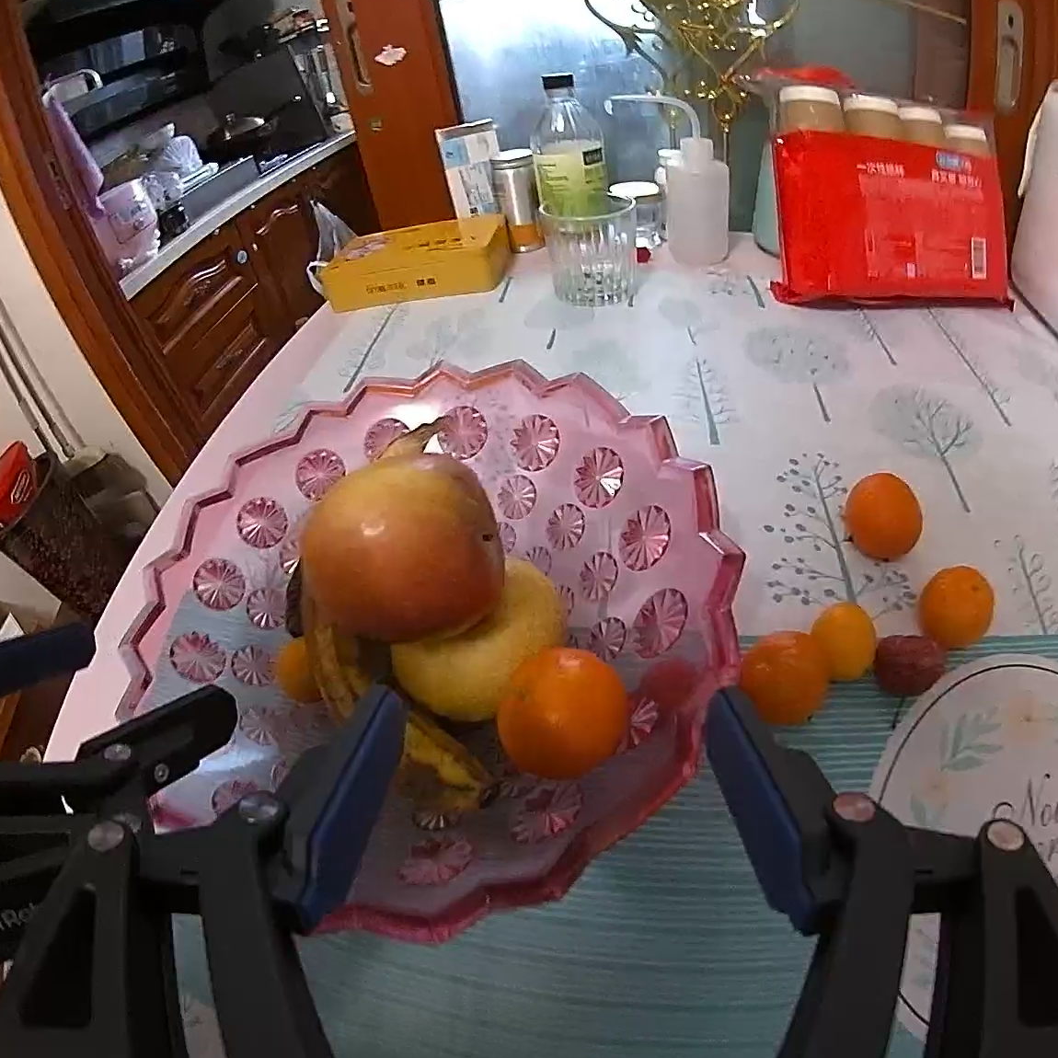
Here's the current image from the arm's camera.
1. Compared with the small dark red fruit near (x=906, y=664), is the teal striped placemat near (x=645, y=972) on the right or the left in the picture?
left
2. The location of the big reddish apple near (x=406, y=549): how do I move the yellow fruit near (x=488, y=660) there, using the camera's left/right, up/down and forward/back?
left 1.9 centimeters, then up 4.0 centimeters, then back 4.1 centimeters
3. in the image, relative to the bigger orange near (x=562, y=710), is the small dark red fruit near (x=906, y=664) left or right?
right
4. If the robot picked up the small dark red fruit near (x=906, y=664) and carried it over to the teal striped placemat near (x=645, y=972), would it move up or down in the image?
down
